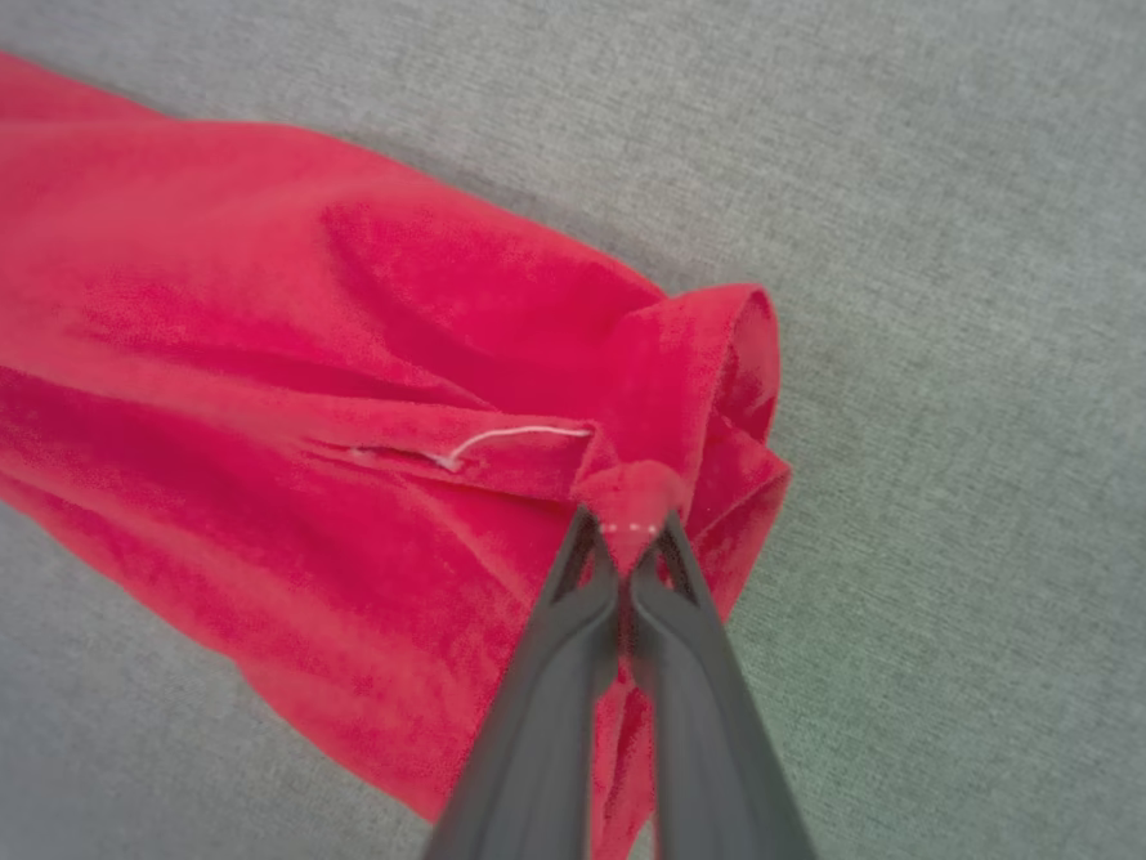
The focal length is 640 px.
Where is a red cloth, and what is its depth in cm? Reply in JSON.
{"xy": [191, 321], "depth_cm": 14.5}
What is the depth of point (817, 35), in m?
0.16
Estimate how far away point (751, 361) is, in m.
0.14
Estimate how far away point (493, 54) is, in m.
0.17
